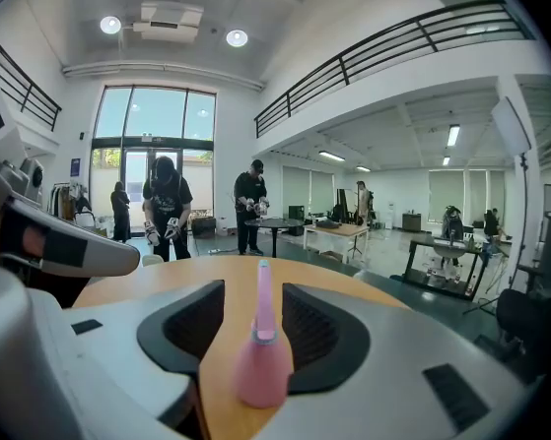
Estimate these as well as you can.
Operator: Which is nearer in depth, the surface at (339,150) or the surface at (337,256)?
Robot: the surface at (337,256)
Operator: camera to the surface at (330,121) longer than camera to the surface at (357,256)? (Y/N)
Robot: N
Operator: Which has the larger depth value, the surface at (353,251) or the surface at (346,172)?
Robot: the surface at (346,172)
